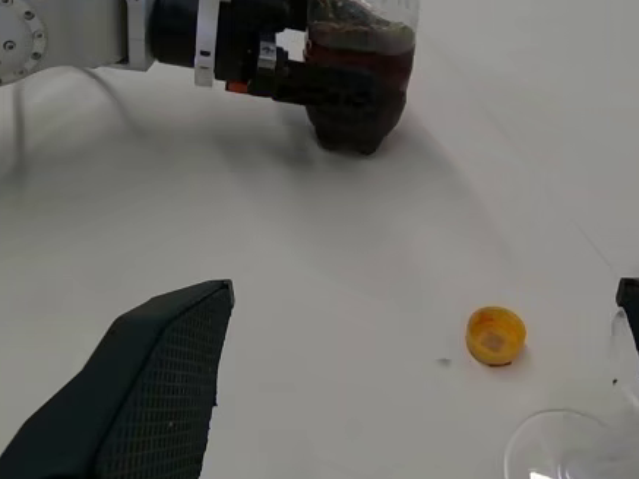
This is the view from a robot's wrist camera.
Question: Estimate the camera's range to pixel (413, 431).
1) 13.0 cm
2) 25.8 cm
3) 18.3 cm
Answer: 2

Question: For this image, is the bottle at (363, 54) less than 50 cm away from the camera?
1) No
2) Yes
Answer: 2

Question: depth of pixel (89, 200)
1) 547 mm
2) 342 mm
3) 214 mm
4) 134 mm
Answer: 2

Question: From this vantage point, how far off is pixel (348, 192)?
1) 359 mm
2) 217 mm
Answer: 1

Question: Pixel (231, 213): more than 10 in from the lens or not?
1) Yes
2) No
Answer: 1

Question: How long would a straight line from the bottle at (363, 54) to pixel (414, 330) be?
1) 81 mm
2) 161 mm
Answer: 2

